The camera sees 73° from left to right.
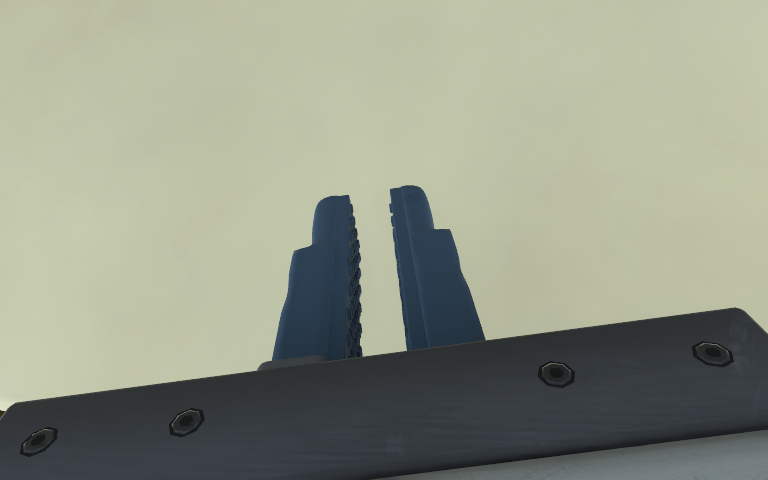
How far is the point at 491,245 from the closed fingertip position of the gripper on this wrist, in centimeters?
10.8

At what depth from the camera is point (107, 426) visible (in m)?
0.073

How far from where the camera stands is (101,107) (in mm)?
365

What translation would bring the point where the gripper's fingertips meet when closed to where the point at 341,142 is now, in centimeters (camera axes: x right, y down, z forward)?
(-2.1, -4.9, 13.6)

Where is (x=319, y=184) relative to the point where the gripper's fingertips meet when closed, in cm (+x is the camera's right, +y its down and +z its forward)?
(-3.3, -2.5, 13.1)

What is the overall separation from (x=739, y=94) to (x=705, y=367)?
0.237m

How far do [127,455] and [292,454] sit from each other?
0.022 metres

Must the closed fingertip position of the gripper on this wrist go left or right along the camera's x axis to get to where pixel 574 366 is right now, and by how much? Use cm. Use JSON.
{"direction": "right", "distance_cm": 2.9}

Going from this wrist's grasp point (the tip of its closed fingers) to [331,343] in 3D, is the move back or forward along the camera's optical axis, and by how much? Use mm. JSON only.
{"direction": "back", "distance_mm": 63}

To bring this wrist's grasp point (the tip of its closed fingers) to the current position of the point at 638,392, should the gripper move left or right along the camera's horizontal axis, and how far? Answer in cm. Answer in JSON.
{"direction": "right", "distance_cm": 3.5}

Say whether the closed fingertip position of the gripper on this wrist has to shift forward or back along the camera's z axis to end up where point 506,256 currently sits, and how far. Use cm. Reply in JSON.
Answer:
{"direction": "forward", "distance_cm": 8.8}

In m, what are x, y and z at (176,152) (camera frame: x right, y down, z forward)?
(-0.132, -0.056, 0.332)

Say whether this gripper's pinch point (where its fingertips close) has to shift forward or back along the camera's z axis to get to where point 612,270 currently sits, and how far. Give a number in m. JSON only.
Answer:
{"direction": "forward", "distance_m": 0.072}

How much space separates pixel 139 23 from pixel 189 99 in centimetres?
9.4

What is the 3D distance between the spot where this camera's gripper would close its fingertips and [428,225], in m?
0.031

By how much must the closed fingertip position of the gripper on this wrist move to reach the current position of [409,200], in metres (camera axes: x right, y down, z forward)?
(0.010, -0.005, -0.016)

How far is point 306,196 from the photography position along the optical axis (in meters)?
0.294

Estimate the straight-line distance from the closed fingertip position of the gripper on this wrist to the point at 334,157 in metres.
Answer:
0.142

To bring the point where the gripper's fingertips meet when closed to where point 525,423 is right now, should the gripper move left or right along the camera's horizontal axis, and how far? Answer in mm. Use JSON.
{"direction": "right", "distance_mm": 20}

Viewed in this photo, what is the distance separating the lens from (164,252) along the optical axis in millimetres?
307
